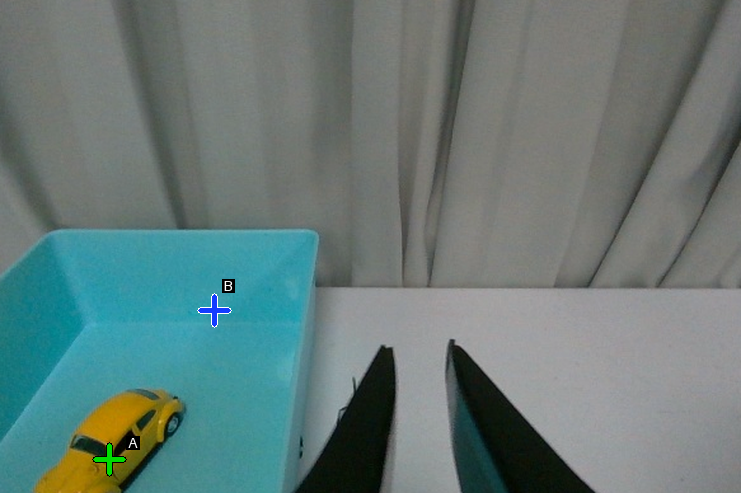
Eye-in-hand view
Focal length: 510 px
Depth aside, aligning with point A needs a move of 6.8 inches to the left and 8.4 inches down.
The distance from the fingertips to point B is 16.5 inches.
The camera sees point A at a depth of 12.8 inches.
